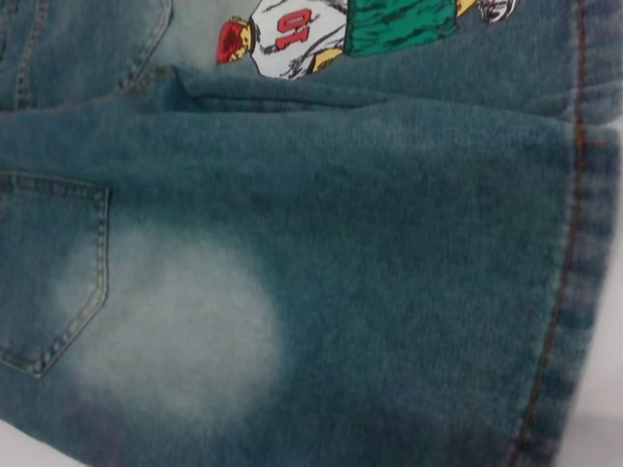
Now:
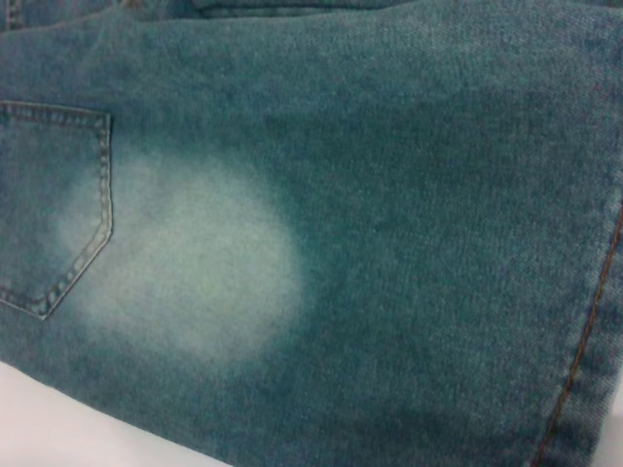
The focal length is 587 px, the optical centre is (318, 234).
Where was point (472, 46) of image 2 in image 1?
[428, 145]
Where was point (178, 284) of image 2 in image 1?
[168, 347]
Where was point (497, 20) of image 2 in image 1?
[450, 124]
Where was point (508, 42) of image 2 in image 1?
[458, 143]
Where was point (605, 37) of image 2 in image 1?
[540, 142]
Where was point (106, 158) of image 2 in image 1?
[103, 227]
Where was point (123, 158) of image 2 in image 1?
[119, 228]
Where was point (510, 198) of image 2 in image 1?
[466, 274]
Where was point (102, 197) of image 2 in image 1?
[98, 264]
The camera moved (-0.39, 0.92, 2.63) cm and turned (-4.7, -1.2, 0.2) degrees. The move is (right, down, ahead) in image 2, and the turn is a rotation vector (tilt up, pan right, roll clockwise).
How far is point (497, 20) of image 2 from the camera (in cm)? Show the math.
In image 1: (450, 124)
Lens distortion: small
Corrected for the turn = (450, 124) rotated by (4.7, 1.2, -0.2) degrees = (465, 72)
Disparity in y = 72 - 20 = 52 px
Pixels from centre = 72 - 234 = -162 px
Depth = (focal length * move down - pixels from centre * move ahead) / disparity = (587 * 0.92 - (-162) * 2.63) / 52 = (540.04 - (-426.06)) / 52 = 966.1 / 52 = 18.6 cm
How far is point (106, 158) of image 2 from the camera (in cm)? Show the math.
In image 1: (103, 227)
Lens distortion: small
Corrected for the turn = (103, 227) rotated by (4.7, 1.2, -0.2) degrees = (116, 180)
Disparity in y = 180 - 158 = 22 px
Pixels from centre = 180 - 234 = -54 px
Depth = (focal length * move down - pixels from centre * move ahead) / disparity = (587 * 0.92 - (-54) * 2.63) / 22 = (540.04 - (-142.02)) / 22 = 682.06 / 22 = 31.0 cm
